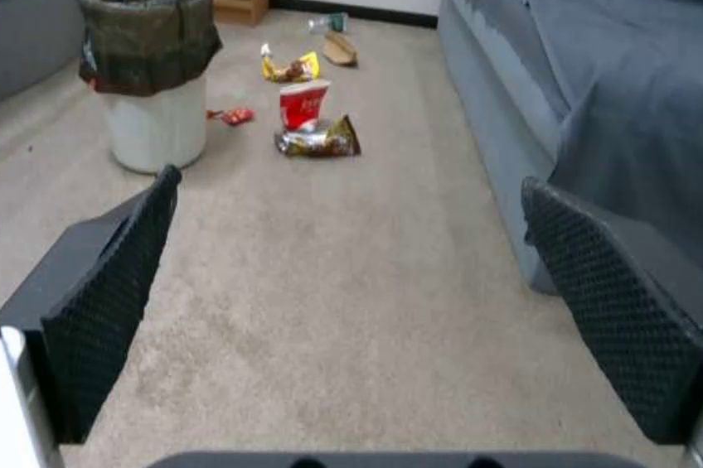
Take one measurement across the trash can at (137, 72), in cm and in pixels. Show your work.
Actual span ≈ 24.5 cm
Opposite edges: (79, 74), (204, 70)
Span in pixels = √((204 - 79)² + (74 - 70)²) = 125 px
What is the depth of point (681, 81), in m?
0.491
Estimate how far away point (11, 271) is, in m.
0.615
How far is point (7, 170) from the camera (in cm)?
81.0
